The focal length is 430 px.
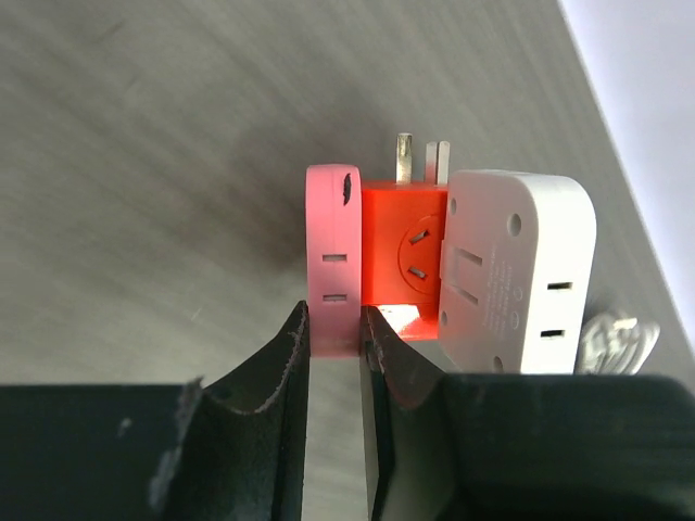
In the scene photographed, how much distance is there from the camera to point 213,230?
0.175 meters

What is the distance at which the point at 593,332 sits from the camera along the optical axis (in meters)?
0.369

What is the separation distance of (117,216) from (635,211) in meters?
0.439

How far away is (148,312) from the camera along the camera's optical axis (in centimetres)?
16.6

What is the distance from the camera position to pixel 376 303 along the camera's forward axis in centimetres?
15.4

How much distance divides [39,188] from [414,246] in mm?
127

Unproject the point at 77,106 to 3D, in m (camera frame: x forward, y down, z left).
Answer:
(0.140, -0.052, 0.090)

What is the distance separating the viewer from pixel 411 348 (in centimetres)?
10.4

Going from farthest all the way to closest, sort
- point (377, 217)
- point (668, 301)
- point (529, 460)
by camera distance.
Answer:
point (668, 301) > point (377, 217) > point (529, 460)

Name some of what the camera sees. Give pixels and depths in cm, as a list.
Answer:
- white adapter (519, 271): 10.8 cm
- orange cube socket (402, 244): 15.0 cm
- flat pink plug (333, 261): 13.2 cm

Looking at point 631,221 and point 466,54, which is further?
point 631,221

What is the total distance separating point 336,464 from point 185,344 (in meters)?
0.120

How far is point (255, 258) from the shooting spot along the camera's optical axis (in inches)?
7.41

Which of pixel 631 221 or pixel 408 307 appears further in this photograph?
pixel 631 221

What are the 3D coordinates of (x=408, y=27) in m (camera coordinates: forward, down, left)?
(0.211, -0.117, -0.030)

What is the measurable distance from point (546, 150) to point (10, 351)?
31.8 cm

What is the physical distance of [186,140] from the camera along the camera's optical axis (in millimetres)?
162

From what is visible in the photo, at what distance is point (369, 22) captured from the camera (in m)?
0.197
